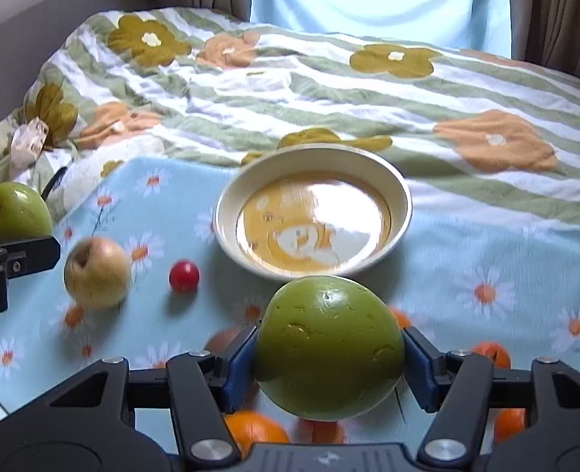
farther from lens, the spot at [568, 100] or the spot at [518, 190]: the spot at [568, 100]
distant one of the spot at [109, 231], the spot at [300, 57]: the spot at [300, 57]
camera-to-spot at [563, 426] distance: 0.052 meters
